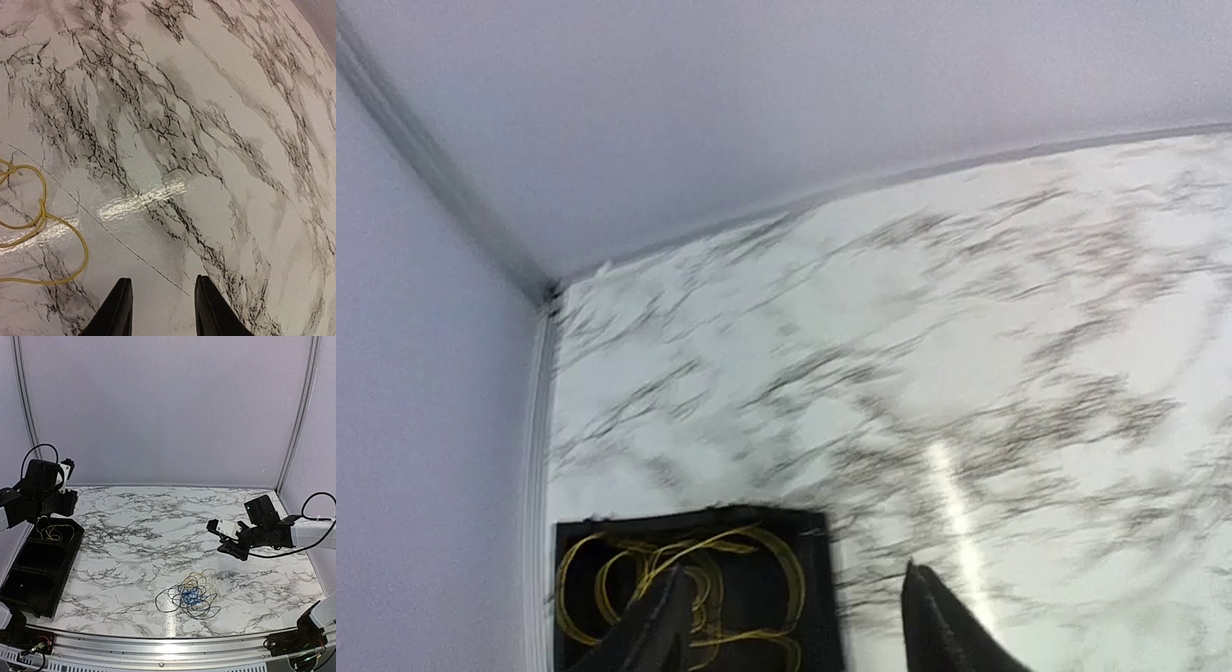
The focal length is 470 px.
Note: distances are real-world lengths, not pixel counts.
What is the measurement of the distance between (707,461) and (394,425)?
10.75 inches

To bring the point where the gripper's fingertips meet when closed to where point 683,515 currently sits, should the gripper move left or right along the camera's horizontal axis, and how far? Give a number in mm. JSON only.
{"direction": "left", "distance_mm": 65}

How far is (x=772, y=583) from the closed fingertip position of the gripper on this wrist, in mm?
235

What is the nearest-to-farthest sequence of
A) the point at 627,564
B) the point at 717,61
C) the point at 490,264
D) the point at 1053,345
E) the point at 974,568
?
the point at 974,568 → the point at 627,564 → the point at 1053,345 → the point at 717,61 → the point at 490,264

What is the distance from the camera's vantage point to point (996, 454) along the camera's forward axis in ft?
1.03

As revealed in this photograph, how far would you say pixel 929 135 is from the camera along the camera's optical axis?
470mm

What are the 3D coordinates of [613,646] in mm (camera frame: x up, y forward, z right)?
(-48, 62, -29)

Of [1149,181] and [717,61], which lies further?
[1149,181]

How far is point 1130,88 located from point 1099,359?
1.234 feet

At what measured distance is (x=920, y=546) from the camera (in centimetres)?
29.4

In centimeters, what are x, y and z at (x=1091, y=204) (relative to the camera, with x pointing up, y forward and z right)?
(14.7, 41.4, 31.4)

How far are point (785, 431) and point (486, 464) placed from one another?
305mm

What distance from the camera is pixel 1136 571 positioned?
24.2 cm

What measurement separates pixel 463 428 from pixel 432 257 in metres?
0.17

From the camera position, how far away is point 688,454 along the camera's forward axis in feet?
1.21

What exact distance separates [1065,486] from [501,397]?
0.53 m

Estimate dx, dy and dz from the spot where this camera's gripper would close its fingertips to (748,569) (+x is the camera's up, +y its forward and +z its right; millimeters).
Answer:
(-104, 214, -32)

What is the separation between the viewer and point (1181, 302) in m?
0.33

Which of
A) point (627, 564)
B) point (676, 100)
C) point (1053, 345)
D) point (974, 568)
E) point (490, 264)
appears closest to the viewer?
point (974, 568)

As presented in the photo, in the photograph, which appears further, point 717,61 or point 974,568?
point 717,61

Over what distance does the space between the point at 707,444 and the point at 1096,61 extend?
0.58 metres

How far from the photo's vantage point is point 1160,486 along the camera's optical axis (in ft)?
0.87

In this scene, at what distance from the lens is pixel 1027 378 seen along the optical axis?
338 mm

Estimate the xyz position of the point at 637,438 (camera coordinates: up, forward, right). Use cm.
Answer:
(-8.0, 38.7, -13.3)

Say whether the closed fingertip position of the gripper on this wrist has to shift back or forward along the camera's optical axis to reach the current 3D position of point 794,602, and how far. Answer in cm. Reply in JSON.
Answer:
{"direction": "forward", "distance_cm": 19.1}

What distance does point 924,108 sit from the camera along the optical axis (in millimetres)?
441

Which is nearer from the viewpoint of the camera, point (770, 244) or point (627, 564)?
point (627, 564)
